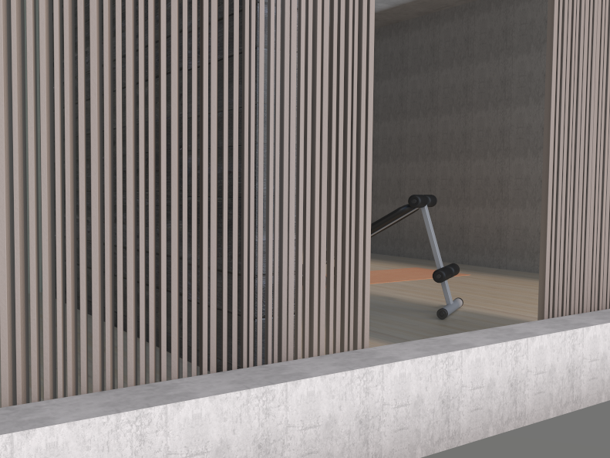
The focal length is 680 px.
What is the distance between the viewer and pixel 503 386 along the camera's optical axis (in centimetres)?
229

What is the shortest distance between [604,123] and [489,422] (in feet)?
4.79

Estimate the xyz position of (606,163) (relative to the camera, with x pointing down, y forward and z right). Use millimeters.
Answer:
(-284, 2935, 1305)

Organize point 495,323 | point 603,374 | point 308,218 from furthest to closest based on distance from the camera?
point 495,323 → point 603,374 → point 308,218

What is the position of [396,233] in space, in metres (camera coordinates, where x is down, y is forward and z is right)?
(0.06, 8.18, 1.10)

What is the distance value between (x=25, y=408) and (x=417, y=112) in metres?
6.82

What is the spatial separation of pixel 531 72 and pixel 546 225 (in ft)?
14.1

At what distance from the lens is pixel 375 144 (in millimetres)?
8469

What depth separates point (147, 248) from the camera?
3.39 m

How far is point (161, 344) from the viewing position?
1796 mm

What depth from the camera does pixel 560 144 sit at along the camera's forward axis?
2.75 meters

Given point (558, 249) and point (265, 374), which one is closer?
point (265, 374)

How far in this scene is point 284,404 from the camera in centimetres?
178

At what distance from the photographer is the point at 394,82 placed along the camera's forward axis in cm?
816

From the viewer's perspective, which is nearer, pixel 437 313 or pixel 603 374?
pixel 603 374

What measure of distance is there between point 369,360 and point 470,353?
1.25ft

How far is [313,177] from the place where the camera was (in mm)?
2072

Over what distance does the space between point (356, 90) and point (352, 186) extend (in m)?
0.30

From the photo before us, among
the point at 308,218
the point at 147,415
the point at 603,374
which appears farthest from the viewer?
the point at 603,374

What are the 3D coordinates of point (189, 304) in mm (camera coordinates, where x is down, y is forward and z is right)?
(333, 3017, -508)

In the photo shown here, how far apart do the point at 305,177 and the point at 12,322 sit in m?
0.91

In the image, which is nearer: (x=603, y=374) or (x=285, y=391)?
(x=285, y=391)

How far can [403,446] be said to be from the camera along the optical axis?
2032 mm
